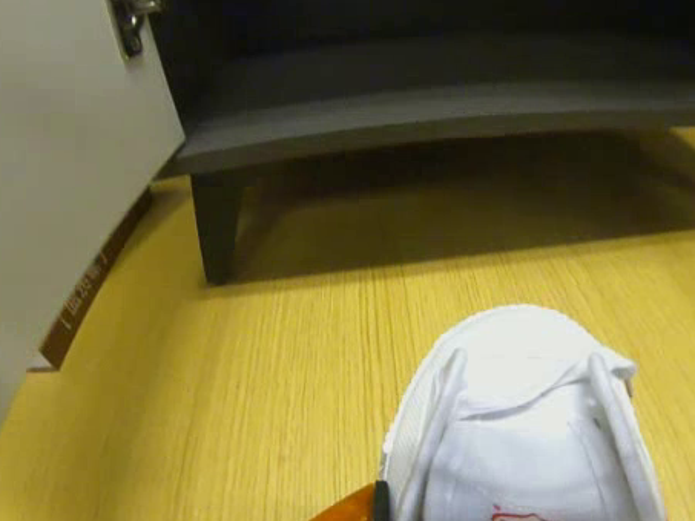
Operator: Give me the depth of the point at (393, 209).
Robot: I'd estimate 16.2 in.
Operator: Where along the depth axis is the point at (6, 288), counting from the camera?
Robot: Maybe 5.8 in.
Operator: whether the point at (299, 408) is farther from the viewer than the point at (290, 198)
Return a boolean.
Robot: False
Operator: Give the depth of the point at (345, 20) relative to the camera.
Robot: It's about 18.6 in away.
Operator: camera to the point at (209, 9) longer than camera to the point at (373, 120)? Return a boolean.
Robot: True
